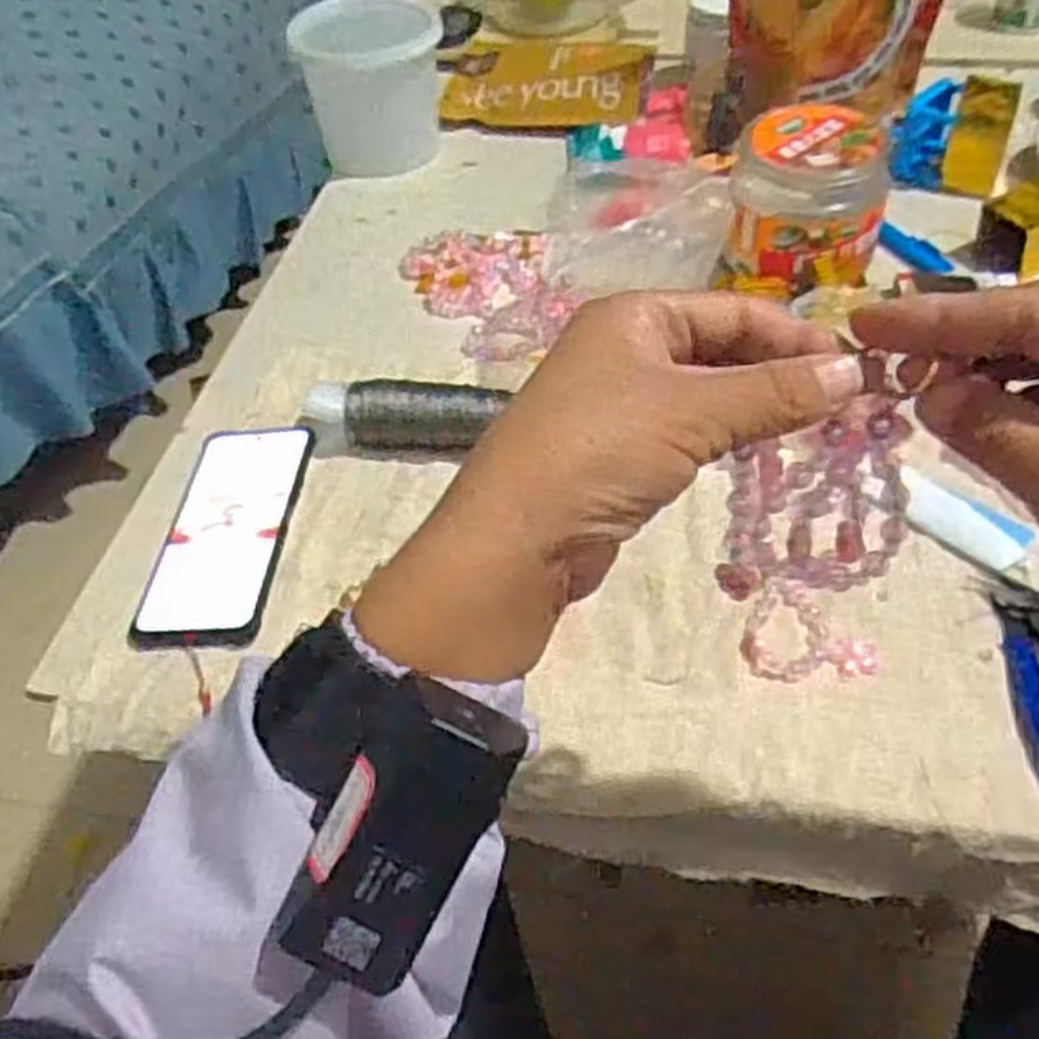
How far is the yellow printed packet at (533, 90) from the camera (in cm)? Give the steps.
Edge pixels: (444, 86), (646, 86)
True span parallel to the image plane: about 18.7 cm
Span in pixels = 646 - 444 = 202 px
Focal length: about 1000 px
Depth = focal length * true span / span in pixels = 1000 * 18.7 / 202 = 92.6 cm
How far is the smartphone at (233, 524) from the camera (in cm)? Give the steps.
Edge pixels: (261, 430), (187, 647)
True span parallel to the image plane: about 13.7 cm
Span in pixels = sqrt((261 - 187)^2 + (647 - 430)^2) = 229 px
Depth = focal length * true span / span in pixels = 1000 * 13.7 / 229 = 59.8 cm
